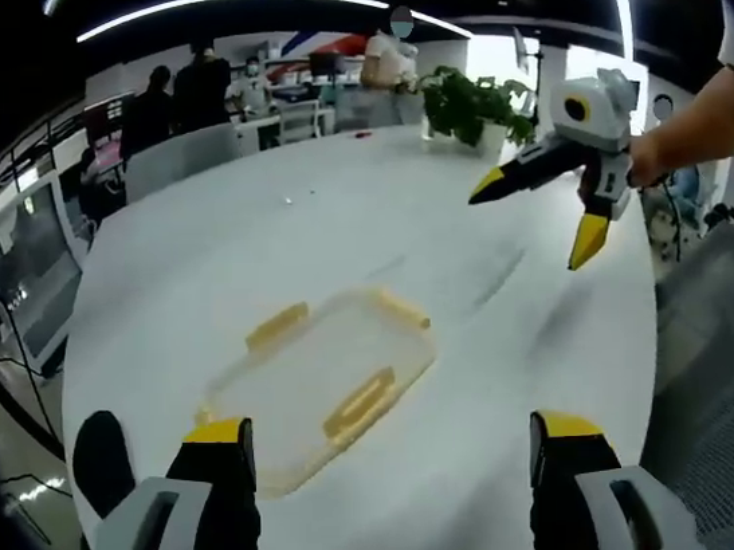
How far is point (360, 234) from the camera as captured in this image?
38.9 centimetres

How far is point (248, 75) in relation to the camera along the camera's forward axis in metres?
3.40

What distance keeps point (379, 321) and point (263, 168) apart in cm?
68.6

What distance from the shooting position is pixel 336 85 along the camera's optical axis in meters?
3.66

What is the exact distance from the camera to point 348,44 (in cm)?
392.5

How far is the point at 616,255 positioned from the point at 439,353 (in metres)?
0.38

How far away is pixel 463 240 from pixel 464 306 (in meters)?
0.13

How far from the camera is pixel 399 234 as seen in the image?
15.17 inches

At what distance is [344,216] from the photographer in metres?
0.44

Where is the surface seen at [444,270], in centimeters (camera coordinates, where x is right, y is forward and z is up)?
(8.8, 31.5, 0.6)

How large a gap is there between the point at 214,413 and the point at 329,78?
4.72 m

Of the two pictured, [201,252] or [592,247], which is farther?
[201,252]

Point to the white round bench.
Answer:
(358, 232)

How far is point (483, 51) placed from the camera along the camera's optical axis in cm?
381.0

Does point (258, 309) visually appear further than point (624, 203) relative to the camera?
Yes

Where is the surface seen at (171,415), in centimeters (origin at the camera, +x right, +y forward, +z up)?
(-16.8, 17.5, -11.3)

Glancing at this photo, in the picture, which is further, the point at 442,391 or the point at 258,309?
the point at 258,309

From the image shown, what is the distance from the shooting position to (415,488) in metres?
0.14
